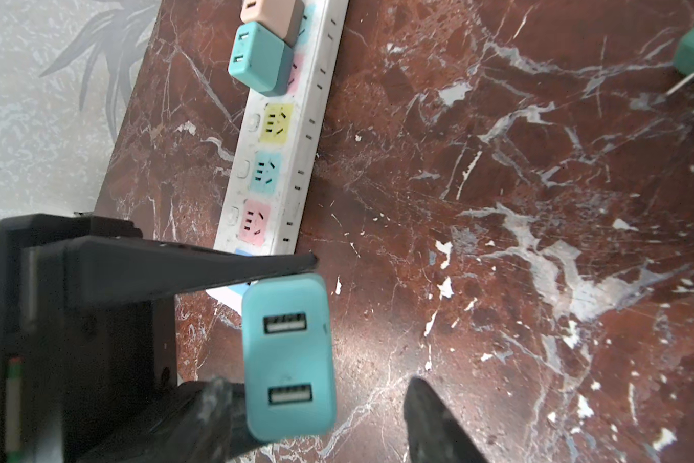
If the camera's far clipping plane were pulled steadily inward, which of the cyan two-port USB plug at (289, 357) or the white power strip at (291, 120) would get clipped first?
the white power strip

Moving the white power strip at (291, 120) and the cyan two-port USB plug at (289, 357) only sideways so that one eclipses the other as seen from the camera, which gets eclipsed, the cyan two-port USB plug at (289, 357) or the white power strip at (291, 120)?
the white power strip

